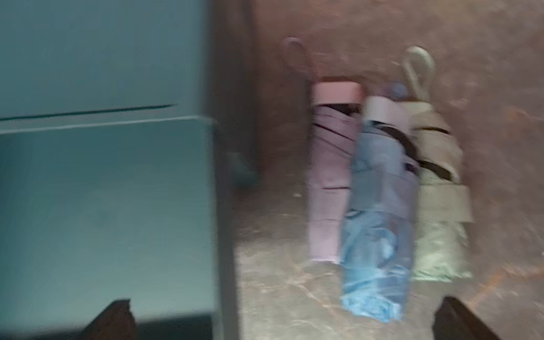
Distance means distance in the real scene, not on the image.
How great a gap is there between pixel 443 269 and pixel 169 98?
27.0 centimetres

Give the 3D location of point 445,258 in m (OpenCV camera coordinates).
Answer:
(0.152, 0.069, 0.318)

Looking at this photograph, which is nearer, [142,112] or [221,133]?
[142,112]

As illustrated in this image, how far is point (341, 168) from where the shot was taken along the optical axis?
1.162ft

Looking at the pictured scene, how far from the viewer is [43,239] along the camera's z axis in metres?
0.251

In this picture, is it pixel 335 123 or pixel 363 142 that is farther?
pixel 335 123

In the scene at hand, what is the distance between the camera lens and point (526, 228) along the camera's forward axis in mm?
361

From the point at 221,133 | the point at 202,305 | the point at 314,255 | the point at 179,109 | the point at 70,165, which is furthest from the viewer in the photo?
the point at 314,255

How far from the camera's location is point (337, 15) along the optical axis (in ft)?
1.382

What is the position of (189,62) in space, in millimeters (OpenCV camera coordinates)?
(-44, -54, 184)

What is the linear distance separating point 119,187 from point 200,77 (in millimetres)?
110

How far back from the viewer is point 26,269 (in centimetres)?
24.9

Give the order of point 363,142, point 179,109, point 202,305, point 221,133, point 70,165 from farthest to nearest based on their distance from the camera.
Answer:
point 363,142, point 70,165, point 202,305, point 221,133, point 179,109

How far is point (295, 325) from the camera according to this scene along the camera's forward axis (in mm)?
369

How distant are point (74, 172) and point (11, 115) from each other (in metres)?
0.069

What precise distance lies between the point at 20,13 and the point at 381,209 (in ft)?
0.910

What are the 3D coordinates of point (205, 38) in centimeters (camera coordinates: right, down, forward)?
(-3.7, -6.9, 18.9)

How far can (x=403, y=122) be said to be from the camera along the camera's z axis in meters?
0.330

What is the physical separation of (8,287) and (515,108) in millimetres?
483

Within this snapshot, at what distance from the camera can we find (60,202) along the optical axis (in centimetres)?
25.3

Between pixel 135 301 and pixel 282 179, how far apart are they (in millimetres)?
197

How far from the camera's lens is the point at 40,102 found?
0.191m
